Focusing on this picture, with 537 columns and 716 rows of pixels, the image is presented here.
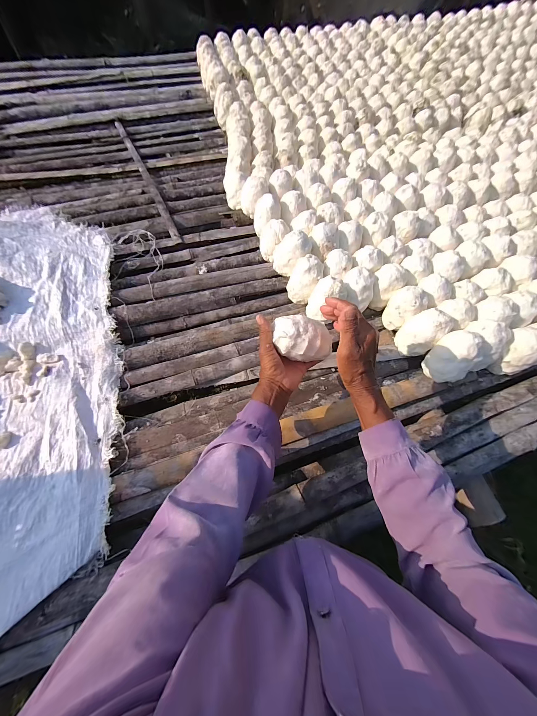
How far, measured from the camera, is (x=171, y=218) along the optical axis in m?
0.782

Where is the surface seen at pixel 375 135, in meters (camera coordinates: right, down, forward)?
(0.355, -0.738, 0.888)

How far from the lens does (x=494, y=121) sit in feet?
3.008

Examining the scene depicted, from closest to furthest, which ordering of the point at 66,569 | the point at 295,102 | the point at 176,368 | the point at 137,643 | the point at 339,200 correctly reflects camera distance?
the point at 137,643 → the point at 66,569 → the point at 176,368 → the point at 339,200 → the point at 295,102

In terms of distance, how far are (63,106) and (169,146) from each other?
44.1 centimetres

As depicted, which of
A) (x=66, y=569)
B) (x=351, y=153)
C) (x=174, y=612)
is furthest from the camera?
(x=351, y=153)

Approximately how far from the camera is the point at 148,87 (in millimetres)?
1090

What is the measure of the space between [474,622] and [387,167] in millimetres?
982

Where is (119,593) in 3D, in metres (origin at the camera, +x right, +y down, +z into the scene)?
(-0.116, 0.183, 0.207)

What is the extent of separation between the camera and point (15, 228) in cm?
73.0

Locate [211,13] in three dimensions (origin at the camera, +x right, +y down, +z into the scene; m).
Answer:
(-0.384, -2.305, 1.790)

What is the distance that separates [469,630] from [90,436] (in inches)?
23.33

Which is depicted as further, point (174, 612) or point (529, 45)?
point (529, 45)

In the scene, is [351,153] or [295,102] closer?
[351,153]

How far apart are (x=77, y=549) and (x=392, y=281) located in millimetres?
781

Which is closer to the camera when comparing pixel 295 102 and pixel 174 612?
pixel 174 612

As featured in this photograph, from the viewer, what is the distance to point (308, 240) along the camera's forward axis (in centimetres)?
64.7

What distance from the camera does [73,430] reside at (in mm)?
515

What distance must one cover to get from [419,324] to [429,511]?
38.1 cm

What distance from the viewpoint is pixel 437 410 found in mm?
589

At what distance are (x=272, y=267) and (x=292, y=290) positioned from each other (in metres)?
0.092

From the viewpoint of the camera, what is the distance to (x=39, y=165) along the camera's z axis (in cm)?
88.2

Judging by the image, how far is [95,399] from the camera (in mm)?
563
